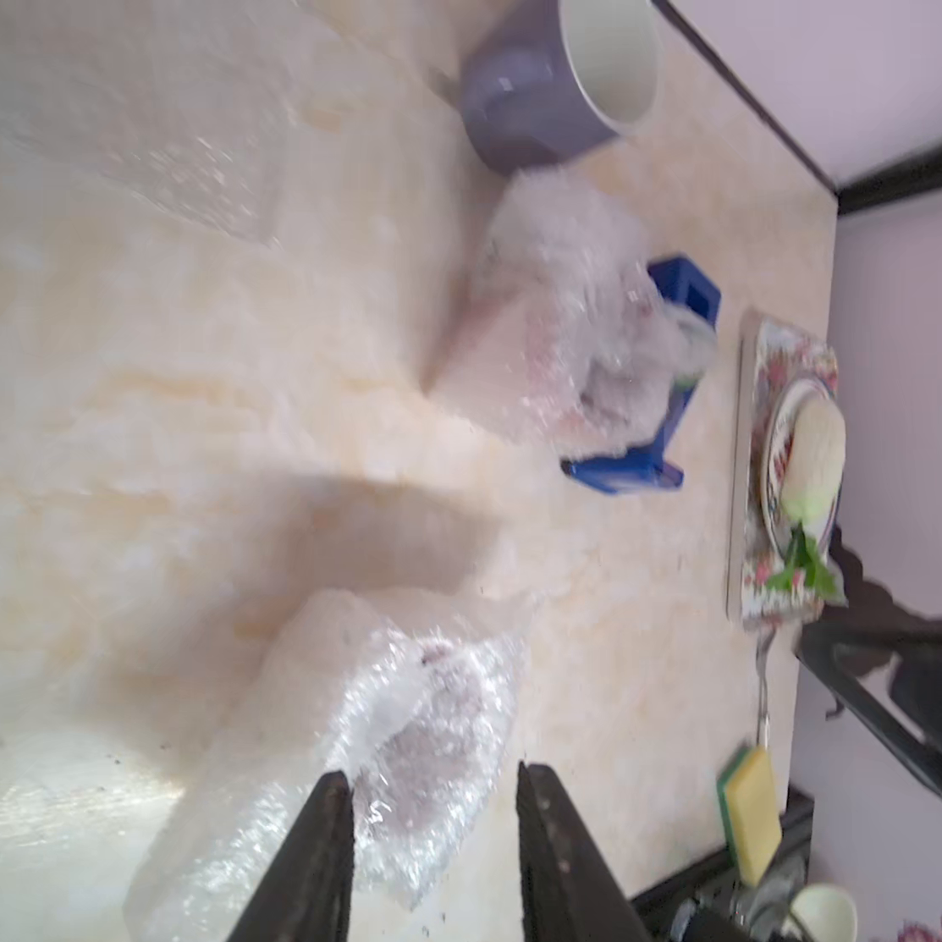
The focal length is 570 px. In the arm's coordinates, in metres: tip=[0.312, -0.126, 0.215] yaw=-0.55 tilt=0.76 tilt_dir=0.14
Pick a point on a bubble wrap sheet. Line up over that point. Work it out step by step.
Bubble wrap sheet: pixel (566, 357)
Going straight down, the gripper lands at: (163, 607)
Error right in the picture ≈ 0.160 m
Error up in the picture ≈ 0.109 m
Picture right, in the arm's axes = (cos(yaw), sin(yaw)) = (cos(-0.55), sin(-0.55)) = (0.853, -0.523)
Picture up, in the arm's axes = (-sin(yaw), cos(yaw)) = (0.523, 0.853)
Move = error right * picture right + error up * picture up = 0.160 * (0.853, -0.523) + 0.109 * (0.523, 0.853) = (0.193, 0.009) m
New position = tip + move = (0.312, -0.126) + (0.193, 0.009) = (0.505, -0.117) m
Distance to move = sqrt(0.193^2 + 0.009^2) = 0.193 m
Lined up before moving (within 0.02 m)? 0.193 >= 0.02, so no
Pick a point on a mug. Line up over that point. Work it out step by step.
Mug: pixel (560, 75)
Going straight down, the gripper lands at: (163, 607)
Error right in the picture ≈ 0.170 m
Error up in the picture ≈ 0.244 m
Picture right, in the arm's axes = (cos(yaw), sin(yaw)) = (cos(-0.55), sin(-0.55)) = (0.853, -0.523)
Picture up, in the arm's axes = (-sin(yaw), cos(yaw)) = (0.523, 0.853)
Move = error right * picture right + error up * picture up = 0.170 * (0.853, -0.523) + 0.244 * (0.523, 0.853) = (0.273, 0.119) m
New position = tip + move = (0.312, -0.126) + (0.273, 0.119) = (0.585, -0.007) m
Distance to move = sqrt(0.273^2 + 0.119^2) = 0.298 m
Lined up before moving (within 0.02 m)? 0.298 >= 0.02, so no
